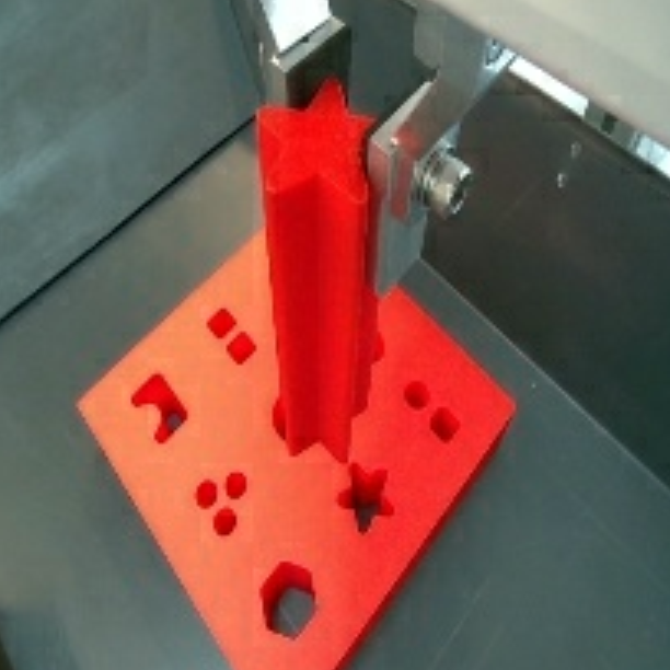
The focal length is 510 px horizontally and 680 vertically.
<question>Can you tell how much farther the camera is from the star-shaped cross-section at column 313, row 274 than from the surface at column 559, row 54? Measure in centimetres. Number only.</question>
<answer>6.7</answer>
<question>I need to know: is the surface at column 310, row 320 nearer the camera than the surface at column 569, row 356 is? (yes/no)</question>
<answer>Yes.</answer>
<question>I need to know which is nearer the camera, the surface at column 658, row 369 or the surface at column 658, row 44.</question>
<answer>surface at column 658, row 44</answer>
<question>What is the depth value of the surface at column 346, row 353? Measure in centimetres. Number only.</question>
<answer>14.6</answer>
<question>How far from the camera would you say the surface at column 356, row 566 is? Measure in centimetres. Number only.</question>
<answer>32.3</answer>
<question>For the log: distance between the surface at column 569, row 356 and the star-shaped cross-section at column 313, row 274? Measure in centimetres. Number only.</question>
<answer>33.7</answer>
